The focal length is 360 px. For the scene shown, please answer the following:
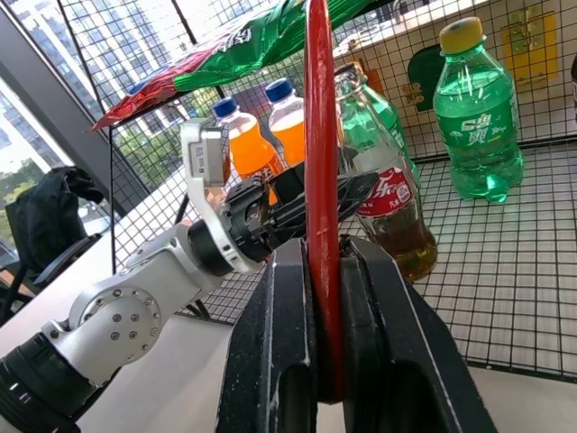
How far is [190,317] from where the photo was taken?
1.292 ft

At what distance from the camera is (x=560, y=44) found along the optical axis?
1.228 feet

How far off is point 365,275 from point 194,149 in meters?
0.189

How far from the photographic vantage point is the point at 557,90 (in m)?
0.390

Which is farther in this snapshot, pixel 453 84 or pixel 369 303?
pixel 453 84

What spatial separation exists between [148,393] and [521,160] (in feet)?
1.342

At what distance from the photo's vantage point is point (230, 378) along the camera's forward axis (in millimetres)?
58

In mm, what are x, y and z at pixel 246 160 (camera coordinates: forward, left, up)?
(467, 50, 74)

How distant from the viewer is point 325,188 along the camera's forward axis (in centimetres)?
7.7

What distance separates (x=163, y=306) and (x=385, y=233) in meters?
0.177

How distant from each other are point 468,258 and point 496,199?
0.246 feet

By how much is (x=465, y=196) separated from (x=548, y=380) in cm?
18.4

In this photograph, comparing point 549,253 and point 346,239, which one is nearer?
point 346,239

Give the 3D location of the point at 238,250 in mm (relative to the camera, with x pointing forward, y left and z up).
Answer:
(250, 33, -24)

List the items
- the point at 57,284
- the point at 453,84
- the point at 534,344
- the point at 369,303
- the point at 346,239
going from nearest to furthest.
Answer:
the point at 369,303 → the point at 346,239 → the point at 534,344 → the point at 453,84 → the point at 57,284

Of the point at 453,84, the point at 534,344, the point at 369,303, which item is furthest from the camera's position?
the point at 453,84

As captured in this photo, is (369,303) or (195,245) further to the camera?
(195,245)

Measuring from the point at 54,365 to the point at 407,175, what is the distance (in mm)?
275

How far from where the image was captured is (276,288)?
6.9 cm

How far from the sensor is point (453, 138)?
31.0 cm

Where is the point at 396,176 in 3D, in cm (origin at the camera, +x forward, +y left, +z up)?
(26.3, -8.2, 2.9)

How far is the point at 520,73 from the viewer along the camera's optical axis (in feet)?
1.317

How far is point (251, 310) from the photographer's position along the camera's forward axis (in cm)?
6.9
